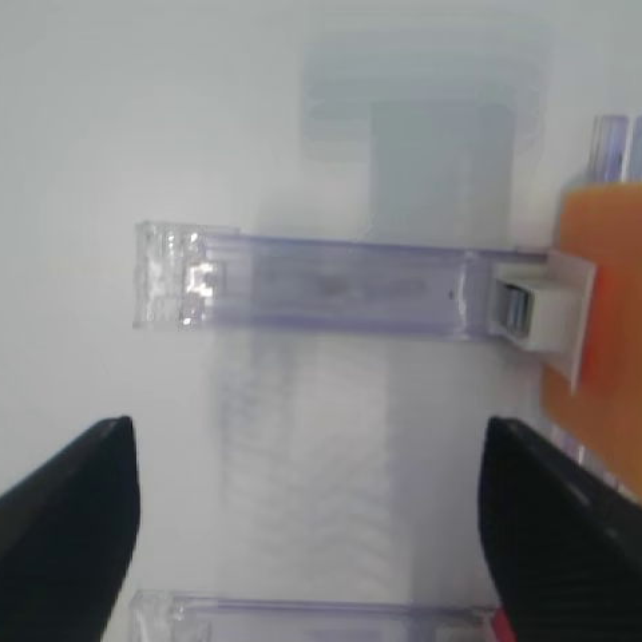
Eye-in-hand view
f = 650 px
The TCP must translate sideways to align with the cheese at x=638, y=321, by 89 mm right.
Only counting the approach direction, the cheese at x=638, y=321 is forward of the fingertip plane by 58 mm.
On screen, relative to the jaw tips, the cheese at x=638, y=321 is higher.
